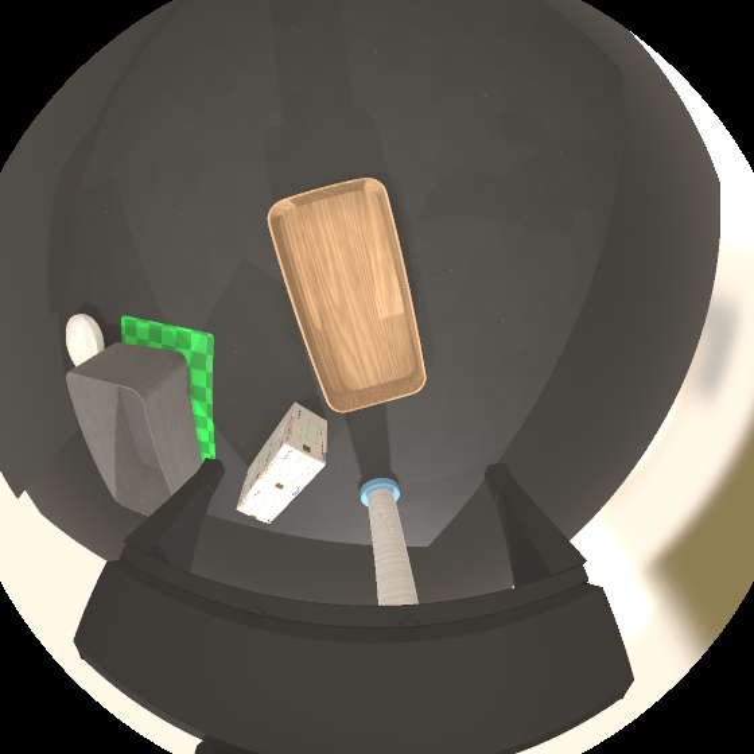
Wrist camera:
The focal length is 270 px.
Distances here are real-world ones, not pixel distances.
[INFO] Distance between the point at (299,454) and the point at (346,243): 312 mm
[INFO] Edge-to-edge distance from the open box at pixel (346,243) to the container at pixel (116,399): 234 mm
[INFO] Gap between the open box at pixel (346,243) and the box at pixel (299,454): 56 mm
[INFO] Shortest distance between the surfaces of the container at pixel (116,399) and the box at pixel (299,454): 115 mm
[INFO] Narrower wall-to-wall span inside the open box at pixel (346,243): 148 mm
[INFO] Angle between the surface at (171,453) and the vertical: 0 degrees
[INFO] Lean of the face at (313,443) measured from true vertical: 0 degrees
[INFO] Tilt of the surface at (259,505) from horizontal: 0 degrees
